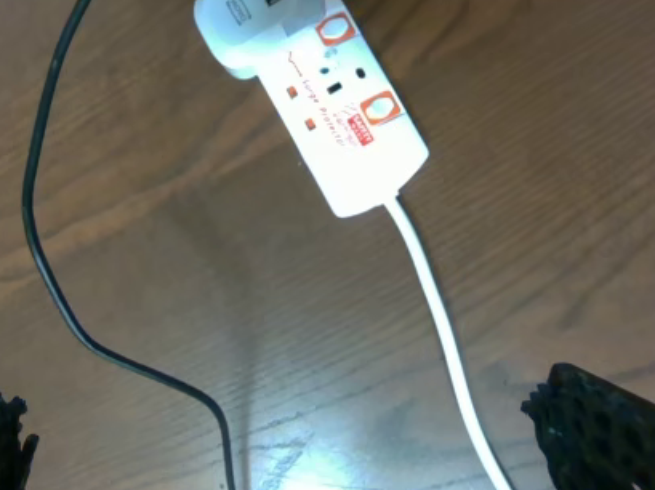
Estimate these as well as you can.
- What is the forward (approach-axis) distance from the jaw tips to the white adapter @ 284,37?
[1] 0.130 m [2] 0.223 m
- [2] 0.223 m
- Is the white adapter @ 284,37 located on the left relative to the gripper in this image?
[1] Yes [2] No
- [2] No
